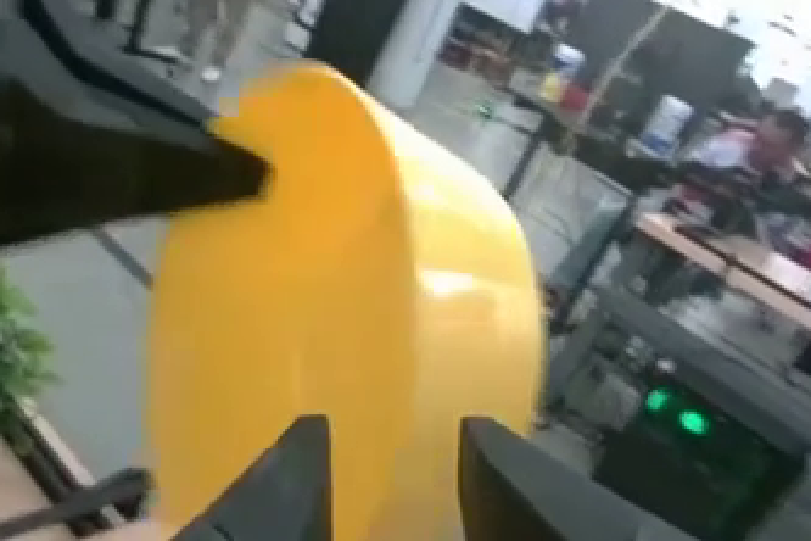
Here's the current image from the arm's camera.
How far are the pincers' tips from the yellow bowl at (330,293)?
It measures 98 mm.
